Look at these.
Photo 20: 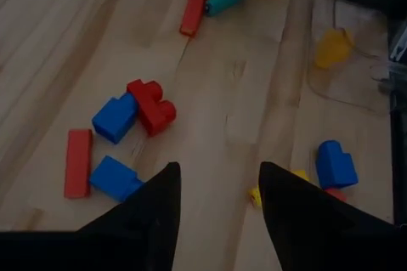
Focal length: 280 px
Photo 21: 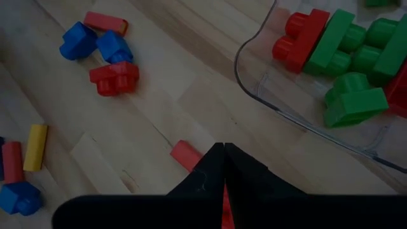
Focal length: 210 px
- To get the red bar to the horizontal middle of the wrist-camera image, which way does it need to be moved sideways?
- right
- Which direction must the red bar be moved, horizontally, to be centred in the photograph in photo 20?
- right
